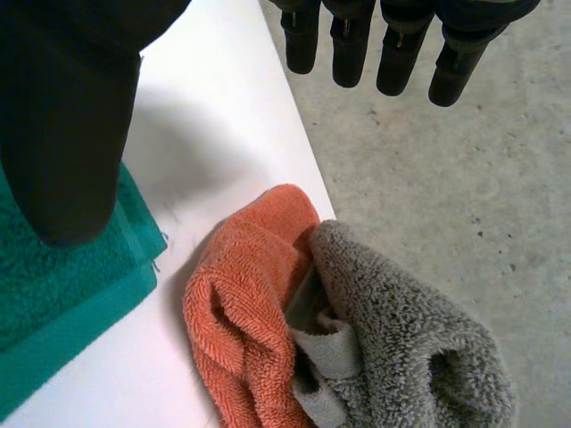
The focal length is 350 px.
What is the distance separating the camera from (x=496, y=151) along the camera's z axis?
0.50 meters

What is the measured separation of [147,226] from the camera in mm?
188

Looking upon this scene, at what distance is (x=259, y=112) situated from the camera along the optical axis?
1.287ft

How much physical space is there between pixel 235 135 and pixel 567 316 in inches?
23.08

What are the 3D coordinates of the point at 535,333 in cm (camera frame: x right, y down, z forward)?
(41.4, 20.1, 56.9)

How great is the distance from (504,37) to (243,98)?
359mm

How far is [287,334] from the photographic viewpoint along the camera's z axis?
0.17m

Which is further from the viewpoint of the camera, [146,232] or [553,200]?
[553,200]

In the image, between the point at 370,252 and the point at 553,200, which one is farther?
the point at 553,200

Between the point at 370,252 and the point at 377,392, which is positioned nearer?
the point at 377,392

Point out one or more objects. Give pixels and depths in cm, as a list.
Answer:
- grey towel (401, 348): 13.5 cm
- orange cloth (254, 303): 17.3 cm

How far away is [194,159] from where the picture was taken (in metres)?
0.25

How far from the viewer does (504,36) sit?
45.2cm

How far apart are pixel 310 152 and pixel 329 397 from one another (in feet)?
1.48

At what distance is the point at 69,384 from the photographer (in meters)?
0.14

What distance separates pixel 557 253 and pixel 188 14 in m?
0.59

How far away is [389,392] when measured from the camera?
13.4 centimetres

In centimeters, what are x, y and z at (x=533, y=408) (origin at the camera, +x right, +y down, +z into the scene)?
(44.1, 34.8, 61.4)
